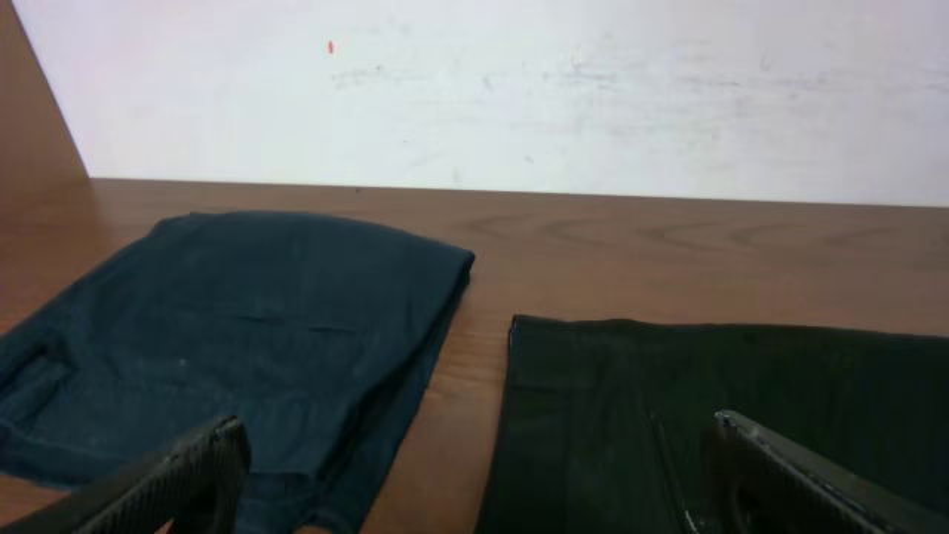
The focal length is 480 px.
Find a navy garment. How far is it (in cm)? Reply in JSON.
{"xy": [261, 316], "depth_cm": 31.7}
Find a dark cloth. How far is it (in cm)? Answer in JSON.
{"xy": [620, 384], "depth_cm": 31.8}
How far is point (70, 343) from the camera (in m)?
0.288
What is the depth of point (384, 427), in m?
0.288
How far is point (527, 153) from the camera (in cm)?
57.6
